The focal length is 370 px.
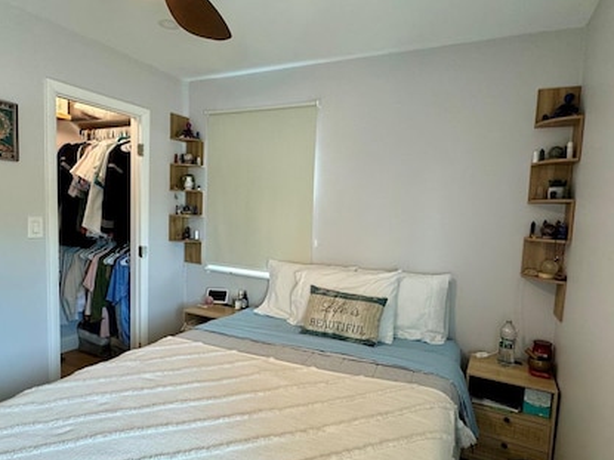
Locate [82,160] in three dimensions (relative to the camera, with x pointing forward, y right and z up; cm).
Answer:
(320, -191, 59)

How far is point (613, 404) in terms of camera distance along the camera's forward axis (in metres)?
1.21

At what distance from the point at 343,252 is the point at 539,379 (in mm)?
1367

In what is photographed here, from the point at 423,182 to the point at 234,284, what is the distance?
170 cm

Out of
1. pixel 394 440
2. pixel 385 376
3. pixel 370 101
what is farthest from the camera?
pixel 370 101

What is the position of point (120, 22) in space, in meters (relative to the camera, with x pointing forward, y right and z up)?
(2.24, -1.09, 1.21)

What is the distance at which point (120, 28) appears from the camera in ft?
7.60

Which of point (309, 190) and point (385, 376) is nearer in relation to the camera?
point (385, 376)

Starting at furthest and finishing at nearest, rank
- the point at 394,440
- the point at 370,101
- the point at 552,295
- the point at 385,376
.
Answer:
the point at 370,101 > the point at 552,295 > the point at 385,376 > the point at 394,440

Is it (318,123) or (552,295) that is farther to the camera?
(318,123)

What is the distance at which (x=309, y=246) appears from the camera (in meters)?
2.80

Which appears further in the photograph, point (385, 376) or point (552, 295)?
point (552, 295)

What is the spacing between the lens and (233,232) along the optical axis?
121 inches

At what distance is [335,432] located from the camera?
1.24m

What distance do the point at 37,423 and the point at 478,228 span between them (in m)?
2.33

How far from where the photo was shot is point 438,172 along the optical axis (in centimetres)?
242

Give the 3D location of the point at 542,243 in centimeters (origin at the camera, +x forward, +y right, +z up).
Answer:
(218, 137, -8)

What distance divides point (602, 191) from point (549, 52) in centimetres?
105

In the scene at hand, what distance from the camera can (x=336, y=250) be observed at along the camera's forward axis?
272cm

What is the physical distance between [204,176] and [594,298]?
272cm

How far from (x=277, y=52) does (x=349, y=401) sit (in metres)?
2.21

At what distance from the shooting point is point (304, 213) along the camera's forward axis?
2811mm

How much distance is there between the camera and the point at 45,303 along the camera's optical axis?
232cm
